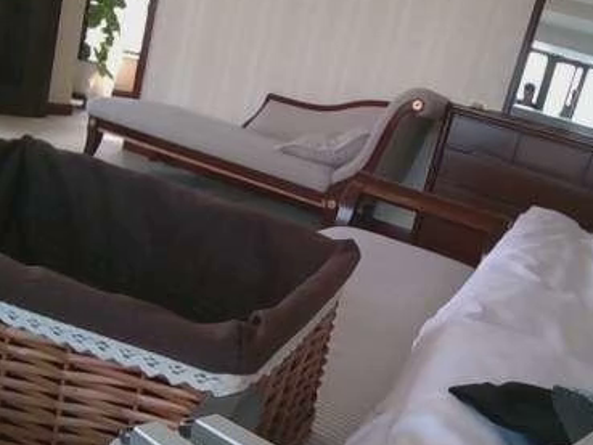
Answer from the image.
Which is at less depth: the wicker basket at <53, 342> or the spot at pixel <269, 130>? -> The wicker basket at <53, 342>.
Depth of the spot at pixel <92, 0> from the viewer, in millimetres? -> 5326 mm.
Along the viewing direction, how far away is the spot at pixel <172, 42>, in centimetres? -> 419.4 cm.
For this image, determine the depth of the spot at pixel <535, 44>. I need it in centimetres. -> 333.3 cm.
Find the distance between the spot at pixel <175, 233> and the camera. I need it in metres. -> 0.703 m.
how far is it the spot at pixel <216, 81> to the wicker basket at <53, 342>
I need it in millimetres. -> 3842 mm.
